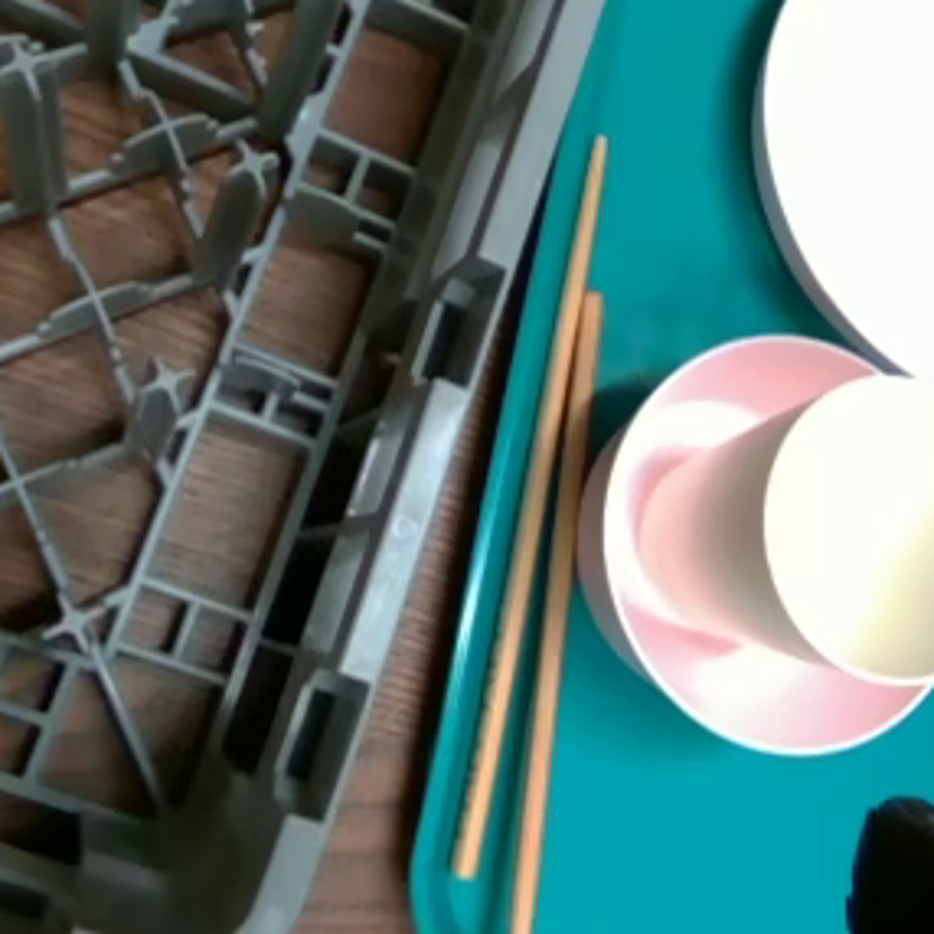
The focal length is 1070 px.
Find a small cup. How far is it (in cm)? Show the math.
Position in the image: (831, 527)
Edges: (799, 656), (880, 377)
Apparent span = √((880 − 799)² + (656 − 377)²) = 291 px
Actual span ≈ 7.3 cm
Depth = focal length × actual span ÷ apparent span = 1070 × 7.3 ÷ 291 = 26.8 cm
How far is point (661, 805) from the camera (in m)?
0.333
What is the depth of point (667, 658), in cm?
31.8
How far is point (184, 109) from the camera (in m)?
0.320
